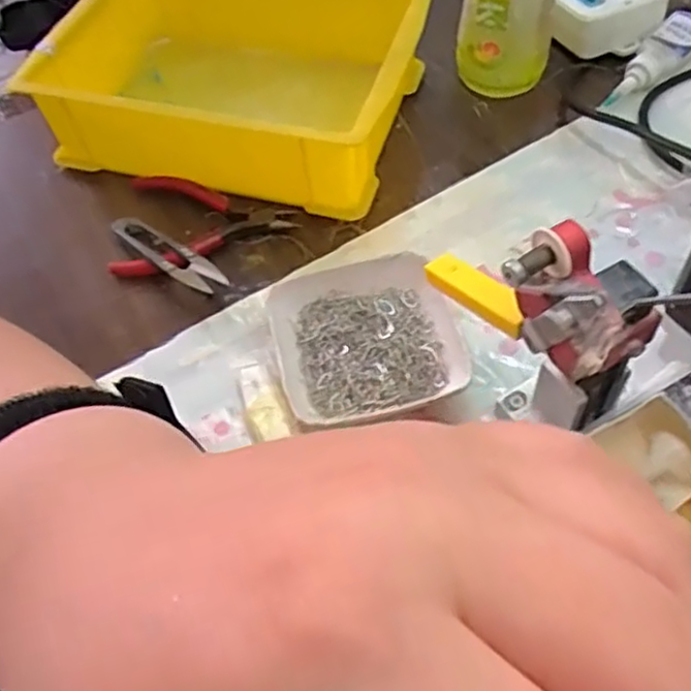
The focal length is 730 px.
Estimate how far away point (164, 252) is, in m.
0.444
